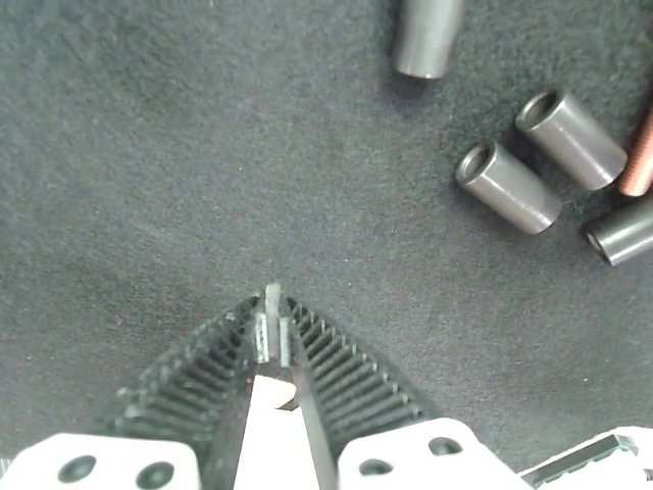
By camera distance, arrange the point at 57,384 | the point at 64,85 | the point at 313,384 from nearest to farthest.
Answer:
the point at 313,384
the point at 64,85
the point at 57,384

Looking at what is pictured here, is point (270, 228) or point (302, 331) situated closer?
point (302, 331)

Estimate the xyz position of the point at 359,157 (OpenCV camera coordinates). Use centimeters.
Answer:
(1.4, -2.6, 15.0)

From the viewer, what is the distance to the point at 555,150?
149mm

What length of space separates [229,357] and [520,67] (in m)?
0.12

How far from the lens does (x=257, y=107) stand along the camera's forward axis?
0.463ft

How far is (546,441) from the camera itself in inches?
8.92

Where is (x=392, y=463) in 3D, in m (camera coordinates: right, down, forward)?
(0.012, 0.036, 0.074)

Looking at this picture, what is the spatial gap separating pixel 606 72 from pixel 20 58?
0.17 metres

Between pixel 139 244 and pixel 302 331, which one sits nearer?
pixel 302 331

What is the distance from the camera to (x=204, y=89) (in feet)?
0.46

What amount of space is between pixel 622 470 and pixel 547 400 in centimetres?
7.3

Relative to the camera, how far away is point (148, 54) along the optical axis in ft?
0.45

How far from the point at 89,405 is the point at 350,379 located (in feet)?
0.55

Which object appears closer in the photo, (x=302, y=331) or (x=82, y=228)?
(x=302, y=331)

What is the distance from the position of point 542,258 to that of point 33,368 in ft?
0.70

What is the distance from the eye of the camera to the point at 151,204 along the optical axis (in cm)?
15.9

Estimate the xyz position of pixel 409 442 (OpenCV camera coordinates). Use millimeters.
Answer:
(16, 35, 79)

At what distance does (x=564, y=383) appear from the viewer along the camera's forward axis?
8.09 inches

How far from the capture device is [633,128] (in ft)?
0.48

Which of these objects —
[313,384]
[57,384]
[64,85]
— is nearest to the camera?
[313,384]

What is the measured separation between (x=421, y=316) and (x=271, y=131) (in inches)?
3.76

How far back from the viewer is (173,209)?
159mm
